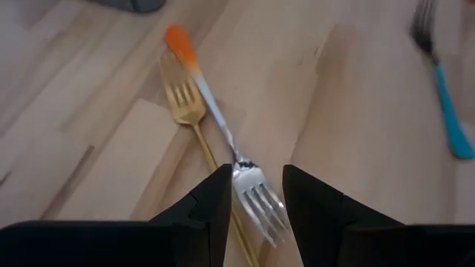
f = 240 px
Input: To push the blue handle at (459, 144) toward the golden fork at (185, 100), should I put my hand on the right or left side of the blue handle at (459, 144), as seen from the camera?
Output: right
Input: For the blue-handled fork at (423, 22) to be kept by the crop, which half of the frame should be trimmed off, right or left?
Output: left
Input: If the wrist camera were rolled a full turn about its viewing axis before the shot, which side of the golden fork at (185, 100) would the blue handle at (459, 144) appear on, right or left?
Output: right
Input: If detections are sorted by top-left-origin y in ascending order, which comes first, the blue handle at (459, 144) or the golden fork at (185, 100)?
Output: the golden fork
